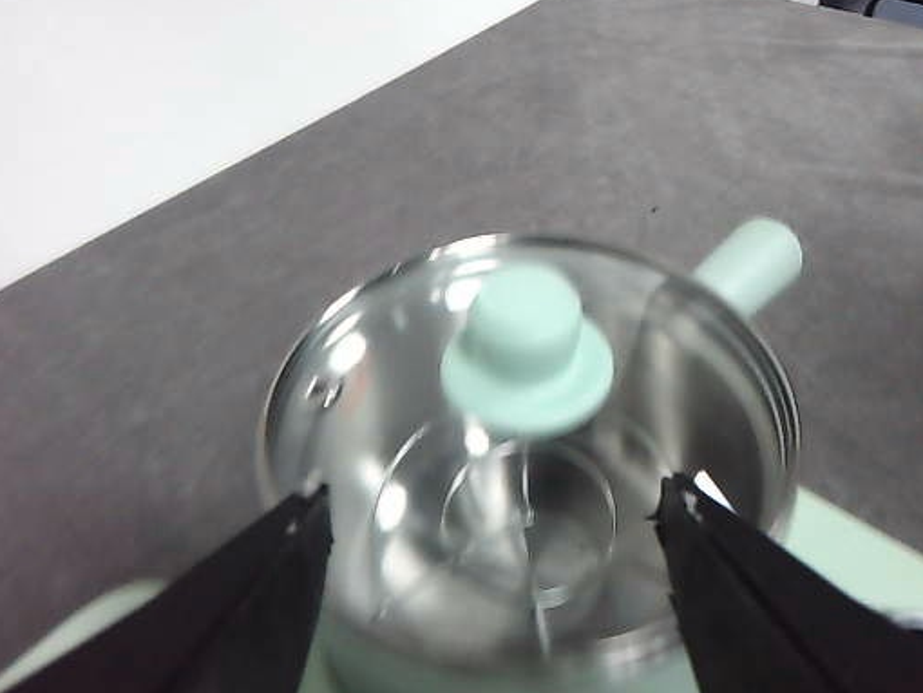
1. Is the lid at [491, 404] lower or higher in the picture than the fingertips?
higher
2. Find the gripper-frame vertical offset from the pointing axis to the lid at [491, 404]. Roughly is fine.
down by 3 cm
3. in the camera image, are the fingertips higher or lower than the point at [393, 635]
higher
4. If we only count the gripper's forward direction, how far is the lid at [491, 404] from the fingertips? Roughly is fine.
10 cm
